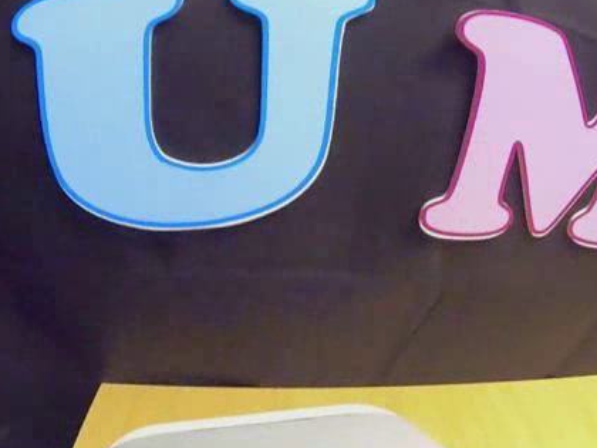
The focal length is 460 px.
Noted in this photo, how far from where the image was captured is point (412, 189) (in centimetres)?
48.3

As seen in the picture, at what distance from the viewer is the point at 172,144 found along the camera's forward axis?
17.07 inches

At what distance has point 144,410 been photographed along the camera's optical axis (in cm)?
60.9

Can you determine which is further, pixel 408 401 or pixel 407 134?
pixel 408 401

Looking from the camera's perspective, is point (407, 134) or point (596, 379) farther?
point (596, 379)

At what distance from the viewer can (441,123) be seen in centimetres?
44.5

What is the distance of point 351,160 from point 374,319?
0.822 feet

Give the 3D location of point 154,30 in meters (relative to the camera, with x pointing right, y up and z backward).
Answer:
(-0.132, 0.211, -0.376)

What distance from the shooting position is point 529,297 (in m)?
0.574

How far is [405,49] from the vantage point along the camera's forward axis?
408mm

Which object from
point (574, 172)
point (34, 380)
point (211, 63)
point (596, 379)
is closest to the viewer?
point (211, 63)

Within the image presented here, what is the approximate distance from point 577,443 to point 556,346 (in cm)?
18.8

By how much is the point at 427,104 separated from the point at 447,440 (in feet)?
1.702

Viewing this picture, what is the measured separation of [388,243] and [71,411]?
0.587 metres

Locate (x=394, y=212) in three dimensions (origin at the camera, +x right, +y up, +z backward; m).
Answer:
(0.105, 0.016, -0.497)

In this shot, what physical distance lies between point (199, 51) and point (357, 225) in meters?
0.267

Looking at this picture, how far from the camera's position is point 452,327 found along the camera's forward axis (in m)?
0.598

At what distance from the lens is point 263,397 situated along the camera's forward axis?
2.131 ft

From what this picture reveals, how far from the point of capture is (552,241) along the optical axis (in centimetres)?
52.3

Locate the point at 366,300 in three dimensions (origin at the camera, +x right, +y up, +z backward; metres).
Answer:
(0.085, -0.109, -0.561)

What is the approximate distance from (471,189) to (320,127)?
0.185 metres

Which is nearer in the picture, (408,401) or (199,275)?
(199,275)

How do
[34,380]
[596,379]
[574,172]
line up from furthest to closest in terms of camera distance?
[596,379] → [34,380] → [574,172]
